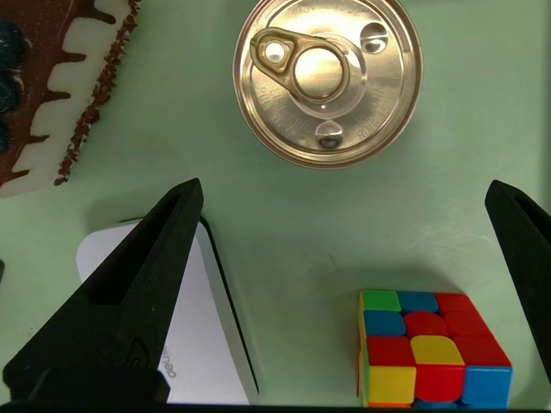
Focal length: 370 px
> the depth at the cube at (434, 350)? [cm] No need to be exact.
The depth is 14 cm.
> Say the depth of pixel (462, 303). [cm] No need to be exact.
Approximately 17 cm.
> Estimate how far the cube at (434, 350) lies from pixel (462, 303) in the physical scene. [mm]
Approximately 42 mm.
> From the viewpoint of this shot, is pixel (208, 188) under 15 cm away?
No.
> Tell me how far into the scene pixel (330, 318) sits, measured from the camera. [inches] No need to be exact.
I'd estimate 8 in.
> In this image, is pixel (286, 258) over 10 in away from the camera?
No.
